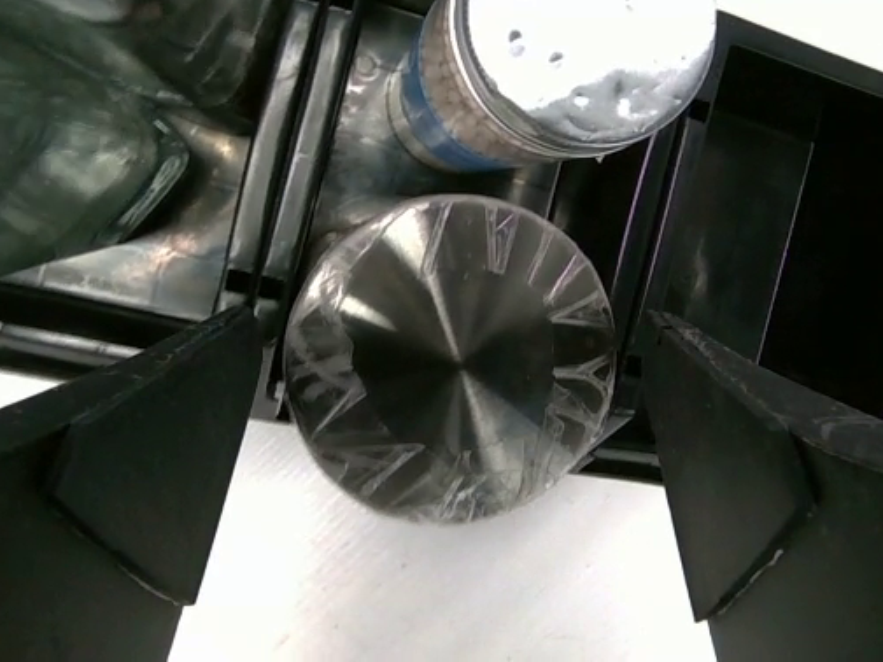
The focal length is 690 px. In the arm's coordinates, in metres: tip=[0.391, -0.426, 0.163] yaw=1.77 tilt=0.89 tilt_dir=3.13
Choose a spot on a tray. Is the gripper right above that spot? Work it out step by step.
Tray: at (801, 225)
Going straight down, the gripper lands at: (447, 325)
Offset right in the image ≈ 0.198 m
Offset up in the image ≈ 0.024 m
Image right, in the arm's axes = (cos(yaw), sin(yaw)) = (cos(1.77), sin(1.77)) = (-0.198, 0.980)
Image up, in the arm's axes = (-sin(yaw), cos(yaw)) = (-0.980, -0.198)
Move = offset right × image right + offset up × image up = 0.198 × (-0.198, 0.980) + 0.024 × (-0.980, -0.198) = (-0.063, 0.189) m
Goal = tip + move = (0.391, -0.426) + (-0.063, 0.189) = (0.328, -0.237) m
Length of the move = √((-0.063)² + 0.189²) = 0.199 m
Lined up (within 0.02 m)? 0.199 ≥ 0.02, so no
